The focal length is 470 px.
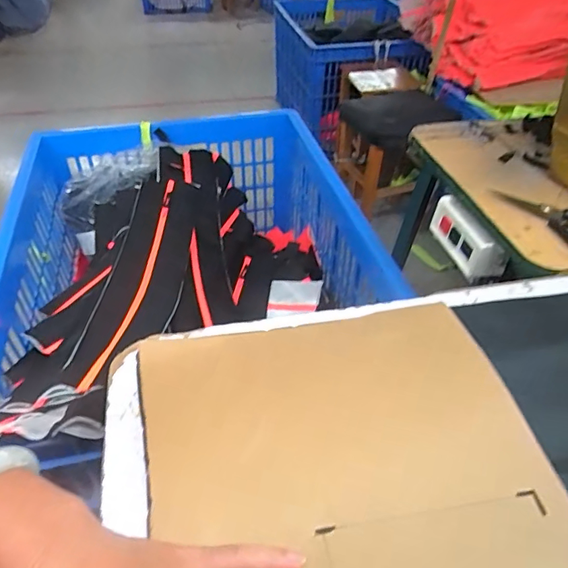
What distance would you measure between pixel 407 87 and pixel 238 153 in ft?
2.567

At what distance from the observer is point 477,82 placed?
4.872ft

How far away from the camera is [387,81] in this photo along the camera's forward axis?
5.406ft

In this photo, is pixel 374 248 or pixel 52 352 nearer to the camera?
pixel 52 352

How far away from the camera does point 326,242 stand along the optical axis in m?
1.027

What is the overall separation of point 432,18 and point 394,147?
51.4 centimetres

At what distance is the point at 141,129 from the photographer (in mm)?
1062

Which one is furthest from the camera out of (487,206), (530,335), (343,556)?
(487,206)

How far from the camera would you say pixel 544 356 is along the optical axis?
1.336ft

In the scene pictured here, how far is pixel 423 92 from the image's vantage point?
1.566 m

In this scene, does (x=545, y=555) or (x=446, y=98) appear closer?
(x=545, y=555)

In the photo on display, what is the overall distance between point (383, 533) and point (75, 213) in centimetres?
89.7

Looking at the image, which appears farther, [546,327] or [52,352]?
[52,352]

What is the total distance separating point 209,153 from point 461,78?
0.924 metres

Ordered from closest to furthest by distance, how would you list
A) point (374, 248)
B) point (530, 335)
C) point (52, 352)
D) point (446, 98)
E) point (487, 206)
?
point (530, 335)
point (487, 206)
point (52, 352)
point (374, 248)
point (446, 98)

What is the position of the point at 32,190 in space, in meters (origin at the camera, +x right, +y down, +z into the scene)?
(-0.528, -0.197, 0.974)

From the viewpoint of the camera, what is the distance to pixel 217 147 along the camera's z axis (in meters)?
1.116

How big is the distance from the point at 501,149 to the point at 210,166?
600 millimetres

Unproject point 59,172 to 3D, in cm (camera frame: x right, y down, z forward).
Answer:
(-51.4, -25.6, 106.2)

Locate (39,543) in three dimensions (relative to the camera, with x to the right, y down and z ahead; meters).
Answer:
(-0.126, 0.133, 0.237)

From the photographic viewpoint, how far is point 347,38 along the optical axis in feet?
6.114

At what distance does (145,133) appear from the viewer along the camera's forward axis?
3.468 ft

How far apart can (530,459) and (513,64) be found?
5.065 feet
